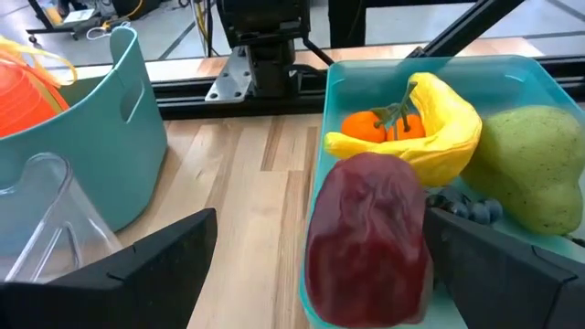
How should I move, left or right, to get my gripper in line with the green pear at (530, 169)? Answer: right
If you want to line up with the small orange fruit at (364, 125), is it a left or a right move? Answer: right
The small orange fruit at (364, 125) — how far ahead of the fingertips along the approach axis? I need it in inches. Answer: 7.0
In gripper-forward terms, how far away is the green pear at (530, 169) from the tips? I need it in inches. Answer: 3.1
